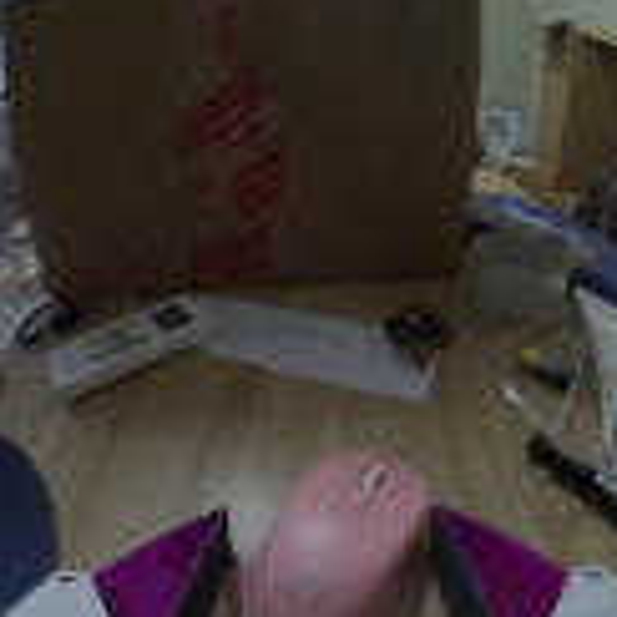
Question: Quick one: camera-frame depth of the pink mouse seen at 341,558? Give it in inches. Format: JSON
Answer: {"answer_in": 5}

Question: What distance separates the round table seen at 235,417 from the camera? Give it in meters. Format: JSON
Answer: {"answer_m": 0.26}

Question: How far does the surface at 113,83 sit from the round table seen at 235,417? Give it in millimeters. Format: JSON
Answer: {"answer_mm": 274}

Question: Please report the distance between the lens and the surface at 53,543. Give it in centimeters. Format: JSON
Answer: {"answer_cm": 17}

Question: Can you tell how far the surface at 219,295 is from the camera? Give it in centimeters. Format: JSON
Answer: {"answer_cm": 40}

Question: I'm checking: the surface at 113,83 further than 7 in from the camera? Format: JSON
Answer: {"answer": true}

